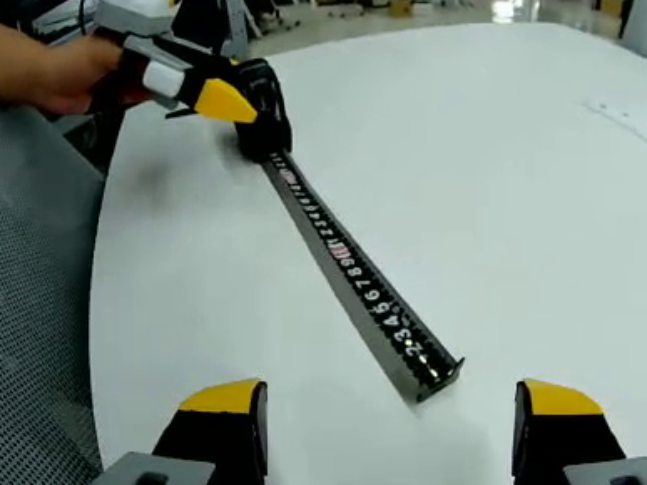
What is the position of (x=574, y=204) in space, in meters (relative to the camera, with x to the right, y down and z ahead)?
(0.180, -0.024, 0.209)

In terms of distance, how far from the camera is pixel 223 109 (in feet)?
0.802

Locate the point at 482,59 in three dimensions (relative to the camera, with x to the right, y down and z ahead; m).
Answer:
(0.251, -0.300, 0.480)

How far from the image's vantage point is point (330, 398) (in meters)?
0.159

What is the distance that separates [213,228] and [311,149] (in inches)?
5.03

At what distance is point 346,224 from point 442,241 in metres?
0.068

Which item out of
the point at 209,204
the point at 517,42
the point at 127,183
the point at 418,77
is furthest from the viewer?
the point at 517,42

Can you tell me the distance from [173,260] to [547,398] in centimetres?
24.9

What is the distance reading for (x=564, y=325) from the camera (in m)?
0.155

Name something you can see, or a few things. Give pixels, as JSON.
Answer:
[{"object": "case", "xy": [258, 109]}]

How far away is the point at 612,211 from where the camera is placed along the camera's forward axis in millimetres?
197

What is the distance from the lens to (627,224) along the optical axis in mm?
185

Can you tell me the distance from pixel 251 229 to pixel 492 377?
19.0cm

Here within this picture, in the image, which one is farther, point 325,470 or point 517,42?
point 517,42

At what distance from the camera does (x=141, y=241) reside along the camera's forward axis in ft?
0.919

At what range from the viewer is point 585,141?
0.861 feet

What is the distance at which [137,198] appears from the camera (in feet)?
1.096

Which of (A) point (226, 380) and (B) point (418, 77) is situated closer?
(A) point (226, 380)
